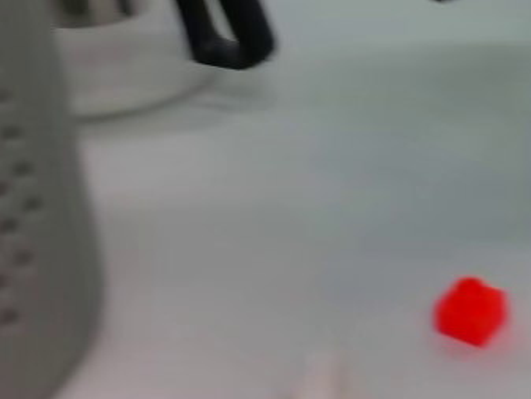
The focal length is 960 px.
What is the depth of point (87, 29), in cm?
45.9
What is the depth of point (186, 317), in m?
0.300
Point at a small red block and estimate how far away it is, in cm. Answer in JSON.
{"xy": [470, 316], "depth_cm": 27.5}
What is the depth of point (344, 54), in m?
0.492
